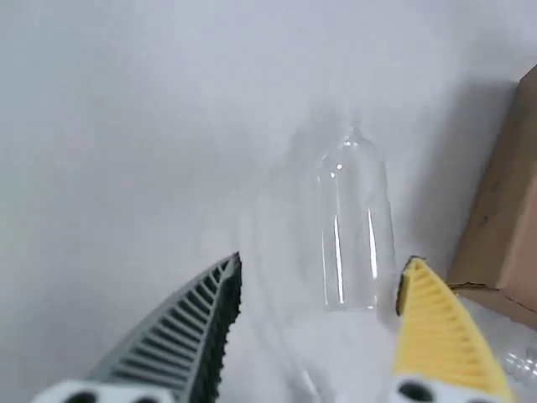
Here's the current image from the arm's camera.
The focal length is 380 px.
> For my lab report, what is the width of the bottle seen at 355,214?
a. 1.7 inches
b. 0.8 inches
a
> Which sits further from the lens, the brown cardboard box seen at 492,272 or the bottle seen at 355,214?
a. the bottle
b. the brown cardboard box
a
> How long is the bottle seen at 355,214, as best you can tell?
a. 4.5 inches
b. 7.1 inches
a
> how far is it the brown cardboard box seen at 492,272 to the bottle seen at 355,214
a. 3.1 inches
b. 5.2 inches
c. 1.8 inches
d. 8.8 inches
a
